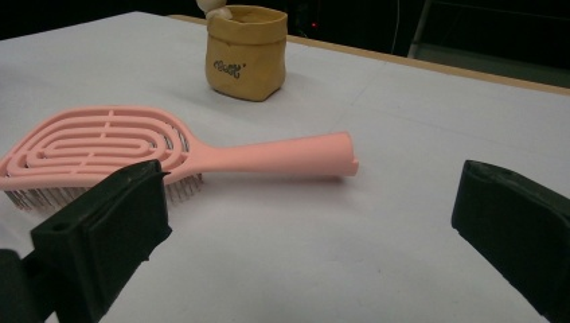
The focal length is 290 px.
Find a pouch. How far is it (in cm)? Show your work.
Position in the image: (245, 51)
Endpoints: (207, 50), (284, 52)
Apparent size = sqrt((284 - 207)**2 + (52 - 50)**2) = 77 px
Real size ~ 7.6 cm
Depth = focal length * real size / apparent size = 290 * 7.6 / 77 = 28.6 cm
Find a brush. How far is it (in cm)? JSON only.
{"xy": [167, 151], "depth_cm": 18.6}
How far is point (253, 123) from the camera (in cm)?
26.9
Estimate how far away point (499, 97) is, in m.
0.325
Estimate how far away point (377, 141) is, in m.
0.250
